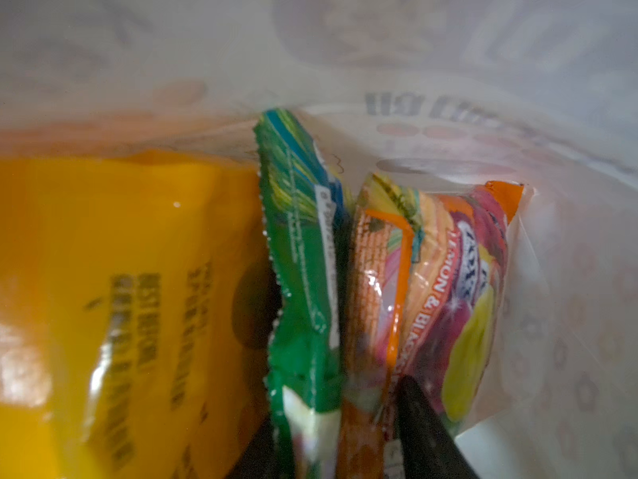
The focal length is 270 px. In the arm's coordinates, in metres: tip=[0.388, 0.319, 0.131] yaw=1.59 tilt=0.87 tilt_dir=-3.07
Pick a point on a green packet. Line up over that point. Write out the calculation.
Green packet: at (307, 218)
Going straight down, the gripper lands at: (348, 391)
Offset right in the image ≈ -0.007 m
Offset up in the image ≈ 0.040 m
Image right, in the arm's axes = (cos(yaw), sin(yaw)) = (cos(1.59), sin(1.59)) = (-0.019, 1.000)
Image up, in the arm's axes = (-sin(yaw), cos(yaw)) = (-1.000, -0.019)
Move = offset right * image right + offset up * image up = -0.007 * (-0.019, 1.000) + 0.040 * (-1.000, -0.019) = (-0.040, -0.008) m
Goal = tip + move = (0.388, 0.319) + (-0.040, -0.008) = (0.348, 0.311) m
Length of the move = sqrt((-0.040)^2 + (-0.008)^2) = 0.041 m
Already lined up (within 0.02 m)? 0.041 >= 0.02, so no
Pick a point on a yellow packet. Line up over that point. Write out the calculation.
Yellow packet: at (124, 276)
Going straight down, the gripper lands at: (348, 391)
Offset right in the image ≈ -0.039 m
Offset up in the image ≈ 0.024 m
Image right, in the arm's axes = (cos(yaw), sin(yaw)) = (cos(1.59), sin(1.59)) = (-0.019, 1.000)
Image up, in the arm's axes = (-sin(yaw), cos(yaw)) = (-1.000, -0.019)
Move = offset right * image right + offset up * image up = -0.039 * (-0.019, 1.000) + 0.024 * (-1.000, -0.019) = (-0.023, -0.039) m
Goal = tip + move = (0.388, 0.319) + (-0.023, -0.039) = (0.365, 0.280) m
Length of the move = sqrt((-0.023)^2 + (-0.039)^2) = 0.045 m
Already lined up (within 0.02 m)? 0.045 >= 0.02, so no
